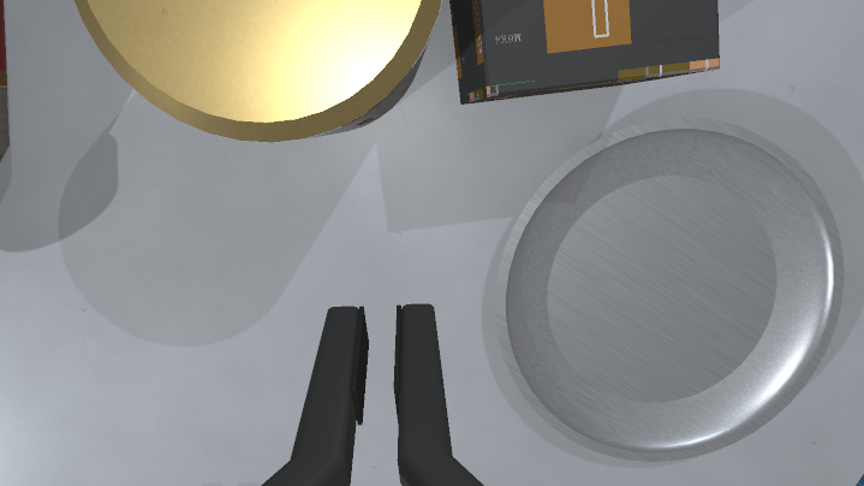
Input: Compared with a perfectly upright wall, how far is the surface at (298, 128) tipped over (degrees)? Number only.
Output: 45
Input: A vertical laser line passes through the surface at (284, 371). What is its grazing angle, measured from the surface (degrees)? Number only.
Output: 90
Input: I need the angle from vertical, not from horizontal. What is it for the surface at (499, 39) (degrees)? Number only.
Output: 90
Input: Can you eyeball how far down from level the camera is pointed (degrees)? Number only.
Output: 78
